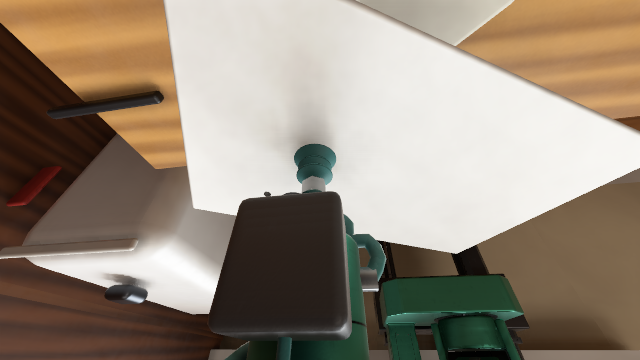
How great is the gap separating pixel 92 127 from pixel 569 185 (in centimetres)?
90.6

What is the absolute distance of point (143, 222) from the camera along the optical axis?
39.1 centimetres

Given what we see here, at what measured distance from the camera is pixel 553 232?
1234mm

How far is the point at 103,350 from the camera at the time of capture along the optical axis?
584 millimetres

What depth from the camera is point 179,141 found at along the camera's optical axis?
326 mm

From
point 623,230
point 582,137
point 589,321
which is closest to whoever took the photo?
point 582,137

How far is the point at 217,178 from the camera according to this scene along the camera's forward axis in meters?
0.149

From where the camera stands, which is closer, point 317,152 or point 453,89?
point 453,89

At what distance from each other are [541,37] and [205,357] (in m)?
1.336

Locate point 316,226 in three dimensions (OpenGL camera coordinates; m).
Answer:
(-0.001, -0.012, -0.060)

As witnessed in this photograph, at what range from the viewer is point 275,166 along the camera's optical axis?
139 mm

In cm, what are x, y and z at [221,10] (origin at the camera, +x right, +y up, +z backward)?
(-3.4, 5.8, -7.9)

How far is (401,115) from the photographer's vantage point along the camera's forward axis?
0.111m

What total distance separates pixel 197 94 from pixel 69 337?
2.531 ft

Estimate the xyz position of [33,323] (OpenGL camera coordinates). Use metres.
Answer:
(-0.583, -0.292, -0.465)

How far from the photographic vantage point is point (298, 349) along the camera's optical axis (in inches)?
2.42

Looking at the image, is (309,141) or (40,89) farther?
(40,89)

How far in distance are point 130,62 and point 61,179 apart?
1.672 ft

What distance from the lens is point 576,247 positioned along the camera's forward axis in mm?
1172

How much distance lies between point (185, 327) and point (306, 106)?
108.0 centimetres

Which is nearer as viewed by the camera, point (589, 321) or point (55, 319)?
point (55, 319)

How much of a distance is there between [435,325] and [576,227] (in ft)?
3.992

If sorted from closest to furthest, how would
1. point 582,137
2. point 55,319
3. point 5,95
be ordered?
point 582,137 < point 5,95 < point 55,319
